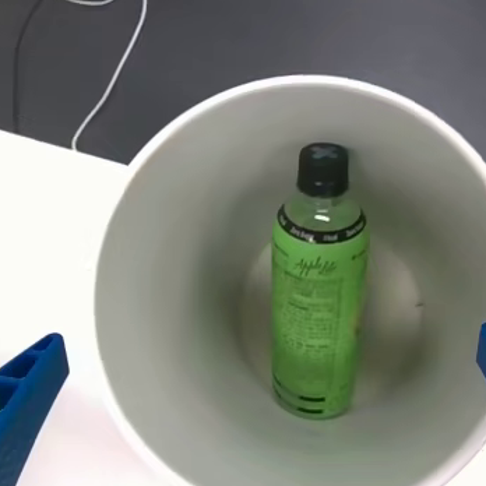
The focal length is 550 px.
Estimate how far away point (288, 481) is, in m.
0.261
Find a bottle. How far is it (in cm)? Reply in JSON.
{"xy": [321, 245], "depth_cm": 32.6}
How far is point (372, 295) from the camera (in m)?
0.464
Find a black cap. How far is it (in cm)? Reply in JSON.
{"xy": [321, 168], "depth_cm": 32.0}
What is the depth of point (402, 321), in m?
0.450
